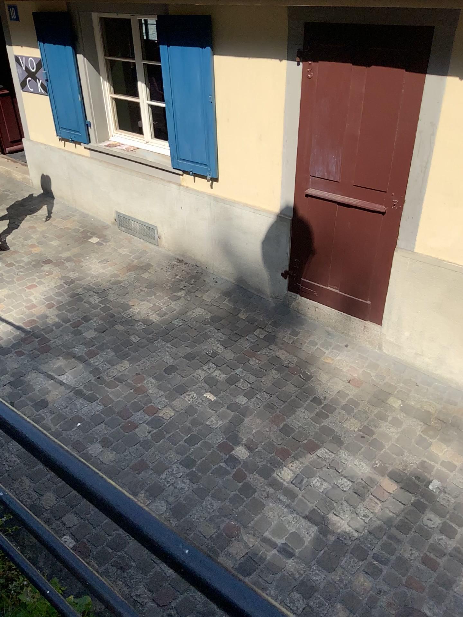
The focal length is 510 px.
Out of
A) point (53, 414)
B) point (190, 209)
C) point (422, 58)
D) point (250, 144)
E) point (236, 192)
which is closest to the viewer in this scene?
point (422, 58)

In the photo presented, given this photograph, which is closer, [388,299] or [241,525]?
[241,525]

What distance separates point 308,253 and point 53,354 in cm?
224

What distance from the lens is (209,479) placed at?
10.5 ft

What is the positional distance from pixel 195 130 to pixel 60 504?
310cm

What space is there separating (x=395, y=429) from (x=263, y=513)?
118 cm

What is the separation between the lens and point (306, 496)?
3.12 meters

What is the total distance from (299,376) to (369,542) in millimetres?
1399

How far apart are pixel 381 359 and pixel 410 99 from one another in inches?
77.2

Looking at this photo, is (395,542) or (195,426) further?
(195,426)

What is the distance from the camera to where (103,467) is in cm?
316

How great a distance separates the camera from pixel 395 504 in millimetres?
3104

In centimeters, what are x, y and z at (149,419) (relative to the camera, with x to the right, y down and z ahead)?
(-58, 79, 359)

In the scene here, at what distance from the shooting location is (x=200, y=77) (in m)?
4.18

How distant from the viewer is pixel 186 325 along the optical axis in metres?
4.49

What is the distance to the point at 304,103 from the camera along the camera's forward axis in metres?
3.69

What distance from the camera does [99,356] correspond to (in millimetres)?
4117

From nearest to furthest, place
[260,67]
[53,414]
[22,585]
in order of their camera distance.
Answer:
1. [22,585]
2. [53,414]
3. [260,67]

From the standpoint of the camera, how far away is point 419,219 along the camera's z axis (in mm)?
3502

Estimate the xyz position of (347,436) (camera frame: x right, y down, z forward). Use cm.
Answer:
(79, 89, 352)

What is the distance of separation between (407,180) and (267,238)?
1367mm

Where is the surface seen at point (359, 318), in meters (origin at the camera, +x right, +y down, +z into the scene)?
(1.04, 0.09, 4.21)

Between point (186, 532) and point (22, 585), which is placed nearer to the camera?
point (22, 585)
